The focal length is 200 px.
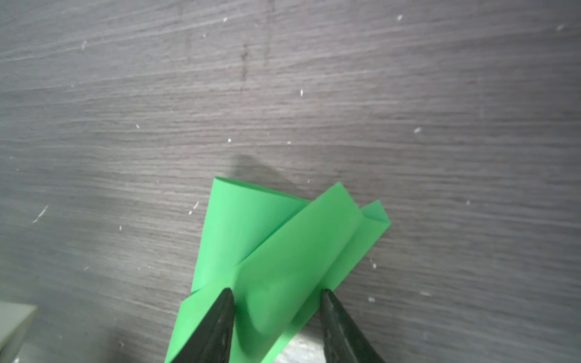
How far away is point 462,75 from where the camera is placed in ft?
0.270

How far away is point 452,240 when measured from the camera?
0.271ft

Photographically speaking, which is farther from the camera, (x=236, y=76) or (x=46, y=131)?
(x=46, y=131)

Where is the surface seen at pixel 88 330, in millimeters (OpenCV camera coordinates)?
(-132, 96, 141)

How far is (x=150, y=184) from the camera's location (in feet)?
0.413

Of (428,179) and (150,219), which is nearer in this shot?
(428,179)

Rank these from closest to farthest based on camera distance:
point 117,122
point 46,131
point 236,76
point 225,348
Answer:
point 225,348, point 236,76, point 117,122, point 46,131

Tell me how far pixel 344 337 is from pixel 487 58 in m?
0.112

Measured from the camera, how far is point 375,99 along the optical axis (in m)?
0.091

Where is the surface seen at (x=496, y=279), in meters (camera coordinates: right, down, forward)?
(0.085, 0.035, 0.079)

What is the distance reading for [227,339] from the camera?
8.6cm

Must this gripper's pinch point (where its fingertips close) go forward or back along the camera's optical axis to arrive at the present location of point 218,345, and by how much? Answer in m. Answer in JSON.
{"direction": "back", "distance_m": 0.018}

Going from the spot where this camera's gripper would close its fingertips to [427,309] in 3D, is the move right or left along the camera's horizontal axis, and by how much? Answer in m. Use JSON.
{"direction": "right", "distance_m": 0.064}

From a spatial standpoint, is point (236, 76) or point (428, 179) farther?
point (236, 76)

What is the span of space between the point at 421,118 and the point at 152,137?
14.4 centimetres

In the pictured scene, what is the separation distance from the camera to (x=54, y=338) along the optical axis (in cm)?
15.2

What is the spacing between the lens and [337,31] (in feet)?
0.314

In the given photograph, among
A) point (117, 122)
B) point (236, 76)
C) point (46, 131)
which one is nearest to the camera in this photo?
point (236, 76)

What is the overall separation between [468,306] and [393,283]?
0.091 feet

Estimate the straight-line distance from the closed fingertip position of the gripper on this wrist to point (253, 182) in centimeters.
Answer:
5.4

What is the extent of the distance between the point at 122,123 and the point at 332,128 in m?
0.133

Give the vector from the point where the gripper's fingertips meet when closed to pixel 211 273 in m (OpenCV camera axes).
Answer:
(-0.031, -0.009, 0.005)

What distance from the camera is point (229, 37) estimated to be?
11.2 centimetres

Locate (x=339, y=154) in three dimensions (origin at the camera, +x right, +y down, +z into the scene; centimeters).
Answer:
(2.9, -1.2, 9.5)

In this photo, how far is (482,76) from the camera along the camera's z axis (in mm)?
80

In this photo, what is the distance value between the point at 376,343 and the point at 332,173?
7.3 centimetres

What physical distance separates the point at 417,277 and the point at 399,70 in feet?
0.275
